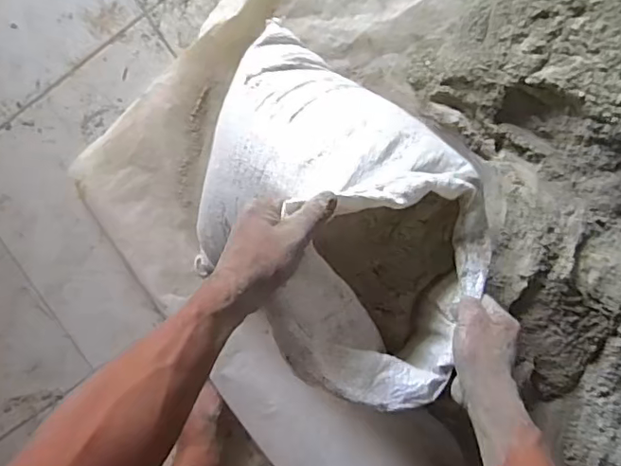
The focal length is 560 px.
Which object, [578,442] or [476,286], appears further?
[578,442]

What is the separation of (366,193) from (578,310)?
1.435 ft

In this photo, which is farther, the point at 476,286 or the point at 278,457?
the point at 278,457

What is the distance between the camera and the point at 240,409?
0.791 metres

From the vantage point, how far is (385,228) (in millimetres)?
672

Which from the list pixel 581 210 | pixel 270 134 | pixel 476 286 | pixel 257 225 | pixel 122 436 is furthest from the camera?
pixel 581 210

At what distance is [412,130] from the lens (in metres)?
0.699

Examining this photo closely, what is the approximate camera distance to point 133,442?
1.135 ft

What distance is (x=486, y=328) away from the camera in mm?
535

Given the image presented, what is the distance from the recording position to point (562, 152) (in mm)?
794

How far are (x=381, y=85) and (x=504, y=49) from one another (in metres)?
0.174

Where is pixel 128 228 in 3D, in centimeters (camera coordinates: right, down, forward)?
(-27.1, -0.6, 82.8)

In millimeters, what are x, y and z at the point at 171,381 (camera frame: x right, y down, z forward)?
(-95, 102, 382)

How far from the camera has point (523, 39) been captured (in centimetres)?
75.9

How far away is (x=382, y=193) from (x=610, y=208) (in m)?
0.422

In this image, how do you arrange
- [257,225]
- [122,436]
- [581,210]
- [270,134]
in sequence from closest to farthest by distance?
[122,436], [257,225], [270,134], [581,210]

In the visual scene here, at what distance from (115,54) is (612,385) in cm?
88.9

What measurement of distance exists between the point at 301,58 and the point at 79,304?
50.9cm

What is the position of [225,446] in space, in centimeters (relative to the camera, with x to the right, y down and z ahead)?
(-13.3, 33.4, 87.2)

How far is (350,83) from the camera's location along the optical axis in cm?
76.0

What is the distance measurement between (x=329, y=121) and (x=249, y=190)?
13.9 centimetres

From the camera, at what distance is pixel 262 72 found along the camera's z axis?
779 millimetres
